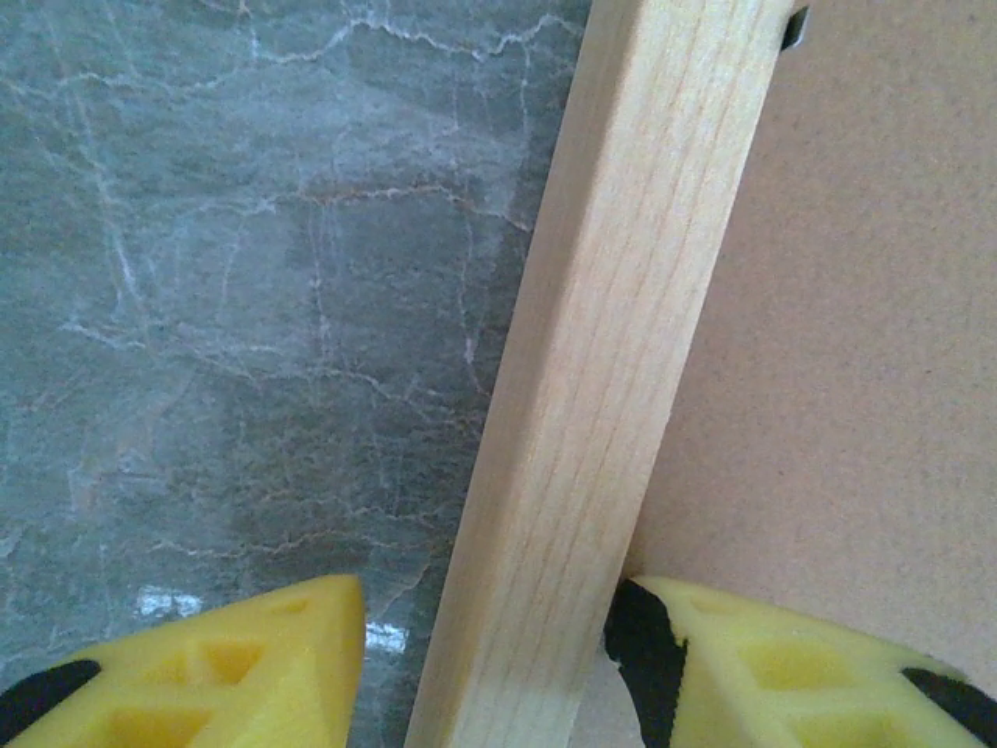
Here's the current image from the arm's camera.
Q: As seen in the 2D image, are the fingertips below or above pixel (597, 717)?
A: In the 2D image, the fingertips are above pixel (597, 717).
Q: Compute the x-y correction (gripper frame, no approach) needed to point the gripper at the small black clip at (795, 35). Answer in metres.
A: Go 0.034 metres right and 0.077 metres up.
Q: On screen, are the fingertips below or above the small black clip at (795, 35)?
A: The fingertips appear below the small black clip at (795, 35) in the image.
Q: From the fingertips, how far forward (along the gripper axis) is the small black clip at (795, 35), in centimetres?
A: 1.2 centimetres more.
